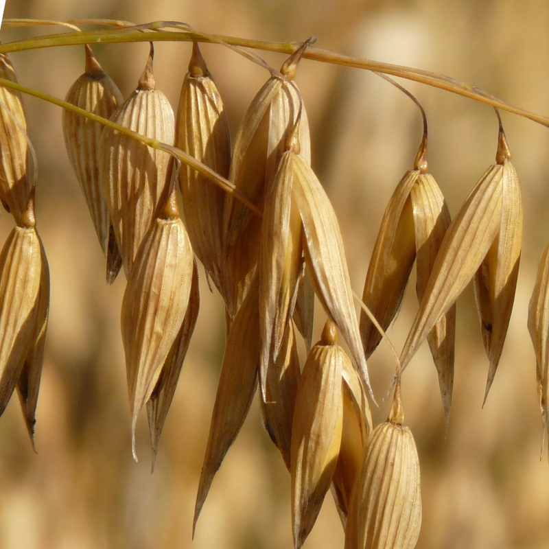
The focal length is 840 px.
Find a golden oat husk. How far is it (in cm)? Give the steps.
Position in the image: (501, 267)
Endpoints: (484, 401), (501, 127)
Size in pixels = √((501 − 484)² + (401 − 127)²) = 275 px
Real size ≈ 2.4 cm
Depth = focal length × real size ÷ size in pixels = 840 × 2.4 ÷ 275 = 7.3 cm
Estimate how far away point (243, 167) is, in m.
0.069
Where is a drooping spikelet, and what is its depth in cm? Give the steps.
Position in the image: (474, 253)
Endpoints: (484, 399), (501, 127)
Size in pixels = √((501 − 484)² + (399 − 127)²) = 273 px
Real size ≈ 2.3 cm
Depth = focal length × real size ÷ size in pixels = 840 × 2.3 ÷ 273 = 7.1 cm
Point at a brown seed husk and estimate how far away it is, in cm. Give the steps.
Position in the image: (156, 305)
Endpoints: (135, 458), (174, 194)
Size in pixels = √((174 − 135)² + (458 − 194)²) = 267 px
Real size ≈ 2.2 cm
Depth = focal length × real size ÷ size in pixels = 840 × 2.2 ÷ 267 = 6.9 cm
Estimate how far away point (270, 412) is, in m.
0.075
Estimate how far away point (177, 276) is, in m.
0.068
